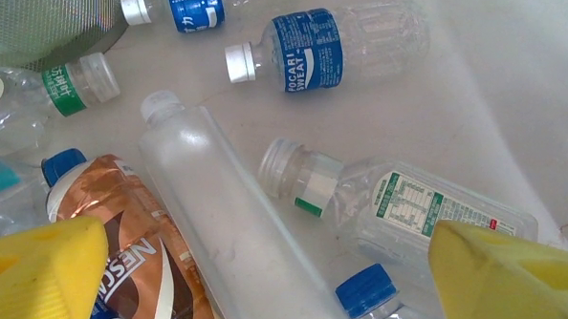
In the camera image, with column numbers increasing leftward, does the blue cap at 371,287 have a larger or smaller column number than the gripper?
[A] larger [B] smaller
[B]

Suppose a sheet of paper hides the photo's right half. Would most of the blue cap at 371,287 be hidden?
[A] yes [B] no
[A]

